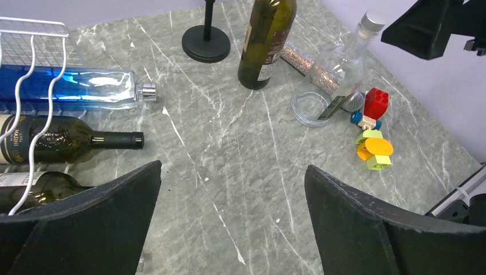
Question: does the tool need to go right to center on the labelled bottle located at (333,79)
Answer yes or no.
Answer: yes

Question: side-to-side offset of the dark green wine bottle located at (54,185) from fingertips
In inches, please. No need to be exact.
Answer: About 10 in left, I think.

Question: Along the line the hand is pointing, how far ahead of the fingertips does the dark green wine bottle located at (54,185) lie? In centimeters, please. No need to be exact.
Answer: Close to 7 cm.

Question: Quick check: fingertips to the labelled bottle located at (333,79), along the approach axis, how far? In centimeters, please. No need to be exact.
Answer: That'd be 28 cm.

